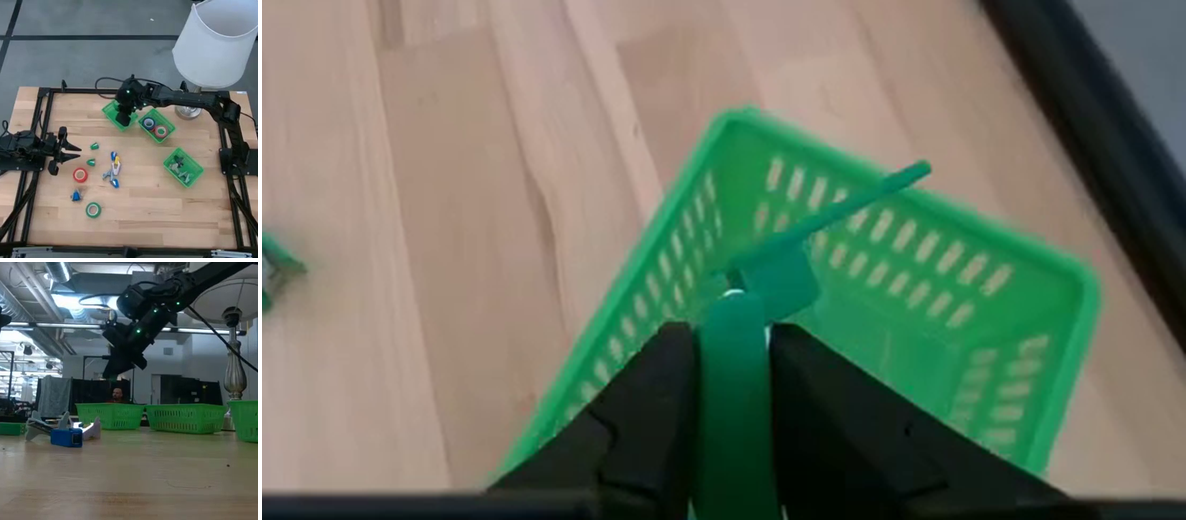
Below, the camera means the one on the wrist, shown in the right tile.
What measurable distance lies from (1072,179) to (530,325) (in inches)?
7.89

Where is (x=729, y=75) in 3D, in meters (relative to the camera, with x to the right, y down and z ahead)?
(0.002, -0.072, 0.270)

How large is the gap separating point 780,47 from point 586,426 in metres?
0.231

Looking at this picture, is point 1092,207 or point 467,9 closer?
point 1092,207

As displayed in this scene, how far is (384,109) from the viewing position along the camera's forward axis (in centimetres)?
25.9

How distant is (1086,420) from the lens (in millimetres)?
231

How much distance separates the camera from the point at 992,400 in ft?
0.688

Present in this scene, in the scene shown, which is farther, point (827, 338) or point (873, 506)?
point (827, 338)

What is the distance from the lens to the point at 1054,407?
18.0 centimetres

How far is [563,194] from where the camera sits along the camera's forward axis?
25.0cm

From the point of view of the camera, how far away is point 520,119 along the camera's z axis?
26.0 cm

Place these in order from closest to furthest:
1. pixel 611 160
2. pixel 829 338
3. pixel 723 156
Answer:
pixel 723 156, pixel 829 338, pixel 611 160

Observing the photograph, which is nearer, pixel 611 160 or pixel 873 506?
pixel 873 506

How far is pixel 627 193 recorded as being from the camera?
9.90 inches

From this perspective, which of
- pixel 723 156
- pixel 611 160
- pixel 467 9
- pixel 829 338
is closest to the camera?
pixel 723 156

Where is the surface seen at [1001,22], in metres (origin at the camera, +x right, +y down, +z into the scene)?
(0.109, -0.094, 0.278)

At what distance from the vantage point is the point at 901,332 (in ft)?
0.776

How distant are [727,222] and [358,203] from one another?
0.138m

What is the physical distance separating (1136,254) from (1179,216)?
1.8cm

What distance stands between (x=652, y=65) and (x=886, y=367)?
0.144 metres

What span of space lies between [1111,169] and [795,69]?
0.384 feet

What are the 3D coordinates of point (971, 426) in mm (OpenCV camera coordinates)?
(73, 50, 213)

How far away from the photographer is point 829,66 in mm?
273
